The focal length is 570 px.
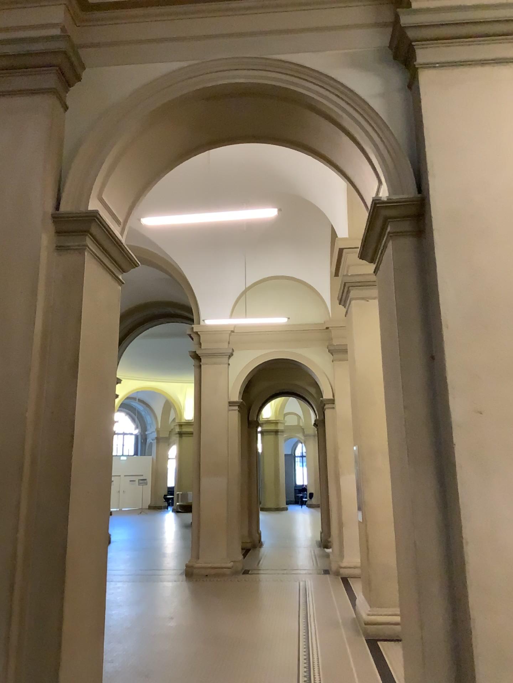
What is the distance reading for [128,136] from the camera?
3520mm

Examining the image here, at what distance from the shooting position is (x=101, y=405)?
11.4 feet

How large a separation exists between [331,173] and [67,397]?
2.32 metres

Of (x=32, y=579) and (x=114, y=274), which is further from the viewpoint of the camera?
(x=114, y=274)

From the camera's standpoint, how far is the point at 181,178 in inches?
167

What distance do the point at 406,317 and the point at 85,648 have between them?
99.7 inches

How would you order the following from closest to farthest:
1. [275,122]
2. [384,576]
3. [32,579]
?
[32,579]
[384,576]
[275,122]

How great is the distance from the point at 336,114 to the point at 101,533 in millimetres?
2863

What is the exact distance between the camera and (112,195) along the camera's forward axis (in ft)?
12.0

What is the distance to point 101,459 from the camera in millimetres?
3396

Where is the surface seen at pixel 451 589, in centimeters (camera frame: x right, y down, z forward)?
(91, 119, 264)

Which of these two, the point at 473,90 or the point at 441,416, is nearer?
the point at 441,416

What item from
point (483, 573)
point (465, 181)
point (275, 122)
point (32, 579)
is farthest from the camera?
point (275, 122)

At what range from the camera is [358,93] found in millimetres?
3389

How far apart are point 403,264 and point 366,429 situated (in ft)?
4.02

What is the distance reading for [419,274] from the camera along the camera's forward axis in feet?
10.1

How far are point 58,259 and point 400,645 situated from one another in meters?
2.87

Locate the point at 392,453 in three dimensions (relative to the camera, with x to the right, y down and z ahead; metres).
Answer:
(0.74, 0.65, 3.08)

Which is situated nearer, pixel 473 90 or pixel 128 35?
pixel 473 90

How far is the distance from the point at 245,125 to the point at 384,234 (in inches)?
52.4

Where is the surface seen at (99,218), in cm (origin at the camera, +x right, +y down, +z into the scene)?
(-95, -70, 344)

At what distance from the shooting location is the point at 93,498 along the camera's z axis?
130 inches

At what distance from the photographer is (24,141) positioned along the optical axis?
10.8ft
